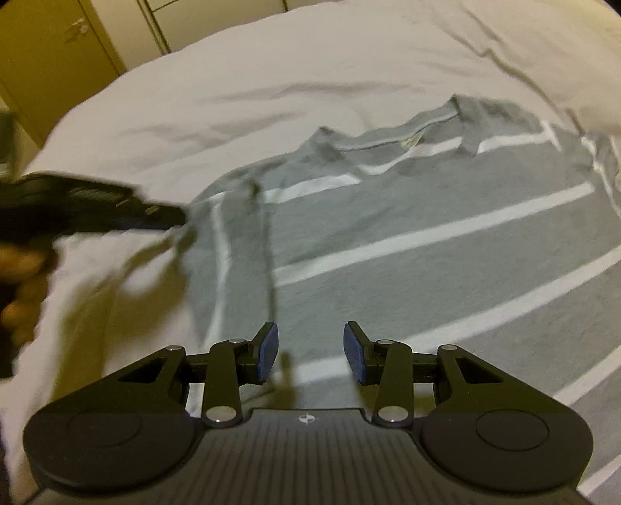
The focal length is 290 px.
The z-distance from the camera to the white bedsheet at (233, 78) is 0.374 m.
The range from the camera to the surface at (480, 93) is 0.274 m.
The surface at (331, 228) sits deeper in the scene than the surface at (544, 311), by 0.073 m.
